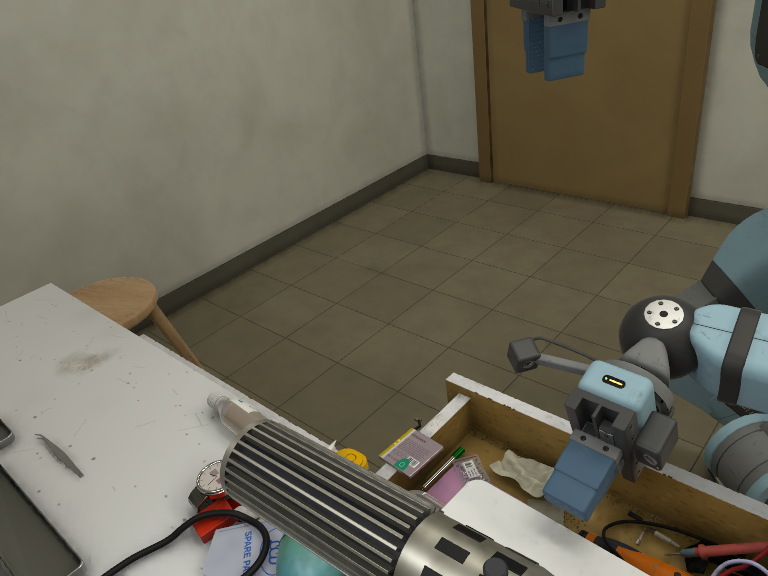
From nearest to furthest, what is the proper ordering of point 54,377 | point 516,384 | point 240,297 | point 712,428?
1. point 54,377
2. point 712,428
3. point 516,384
4. point 240,297

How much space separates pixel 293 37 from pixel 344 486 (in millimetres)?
2542

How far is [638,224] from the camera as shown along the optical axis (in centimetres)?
258.7

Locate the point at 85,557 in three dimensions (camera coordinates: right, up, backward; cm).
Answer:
(-27.8, -25.1, -58.5)

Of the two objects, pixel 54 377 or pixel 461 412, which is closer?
pixel 461 412

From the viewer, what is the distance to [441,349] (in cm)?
203.8

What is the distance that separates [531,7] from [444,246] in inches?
80.84

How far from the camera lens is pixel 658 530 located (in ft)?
2.06

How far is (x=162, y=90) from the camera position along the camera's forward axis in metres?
2.20

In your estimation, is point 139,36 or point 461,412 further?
point 139,36

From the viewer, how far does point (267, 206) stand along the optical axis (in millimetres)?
2686

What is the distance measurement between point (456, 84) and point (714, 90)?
1.18m

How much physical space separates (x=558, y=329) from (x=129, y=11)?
1.74m

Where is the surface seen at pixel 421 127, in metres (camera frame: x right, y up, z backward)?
(0.198, 0.846, -3.317)

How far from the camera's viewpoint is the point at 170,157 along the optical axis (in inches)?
90.27

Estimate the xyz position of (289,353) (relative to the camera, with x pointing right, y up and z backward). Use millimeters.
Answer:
(-320, -221, -2127)

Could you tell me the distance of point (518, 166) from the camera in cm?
301.2

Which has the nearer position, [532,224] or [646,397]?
[646,397]

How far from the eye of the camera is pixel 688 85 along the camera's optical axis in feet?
7.64

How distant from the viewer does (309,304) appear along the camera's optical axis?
2.38 meters

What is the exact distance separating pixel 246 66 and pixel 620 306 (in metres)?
1.64

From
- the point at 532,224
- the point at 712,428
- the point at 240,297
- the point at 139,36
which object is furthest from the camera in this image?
the point at 532,224

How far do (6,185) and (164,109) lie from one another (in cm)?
58.2
